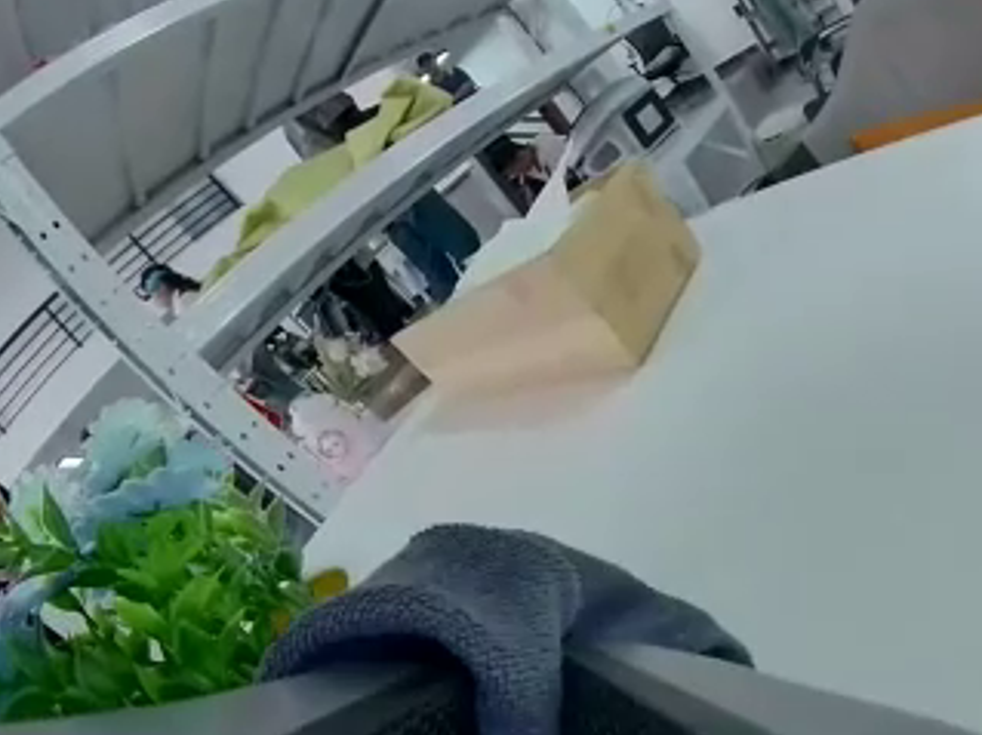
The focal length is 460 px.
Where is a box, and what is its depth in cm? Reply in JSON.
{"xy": [589, 302], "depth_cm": 23.0}
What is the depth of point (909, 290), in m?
0.154
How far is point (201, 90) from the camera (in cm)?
73.3
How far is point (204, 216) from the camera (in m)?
5.811
